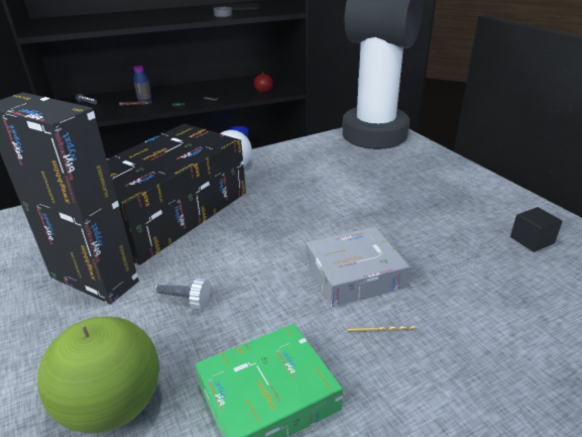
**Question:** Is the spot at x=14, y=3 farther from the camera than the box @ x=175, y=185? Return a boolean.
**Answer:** True

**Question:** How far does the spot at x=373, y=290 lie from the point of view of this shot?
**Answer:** Roughly 18.0 inches.

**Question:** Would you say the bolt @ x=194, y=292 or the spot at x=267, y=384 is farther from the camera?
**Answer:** The bolt @ x=194, y=292.

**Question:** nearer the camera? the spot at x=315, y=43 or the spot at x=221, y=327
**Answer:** The spot at x=221, y=327.

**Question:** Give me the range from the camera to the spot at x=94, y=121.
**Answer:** Roughly 15.5 inches.

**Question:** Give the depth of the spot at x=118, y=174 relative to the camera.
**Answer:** Roughly 20.6 inches.

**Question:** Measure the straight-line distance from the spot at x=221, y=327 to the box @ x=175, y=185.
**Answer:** Roughly 6.8 inches.

